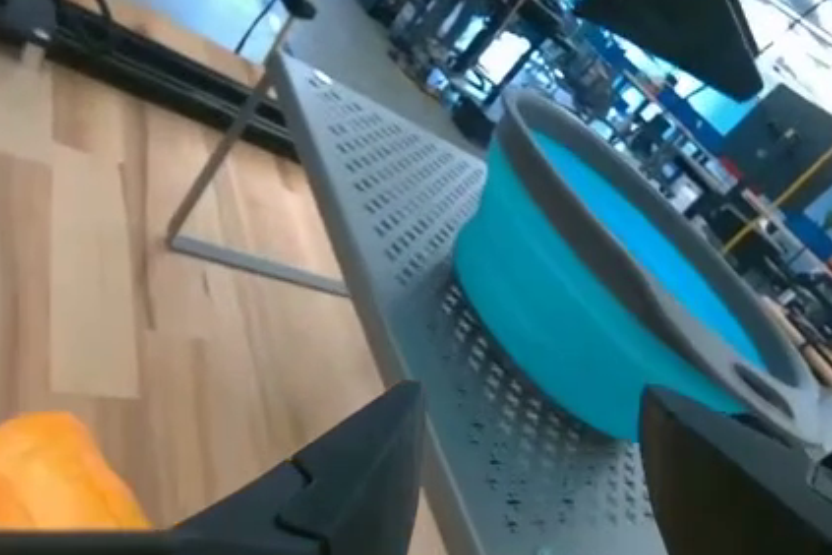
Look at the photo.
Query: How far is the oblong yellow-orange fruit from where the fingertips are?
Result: 21 cm.
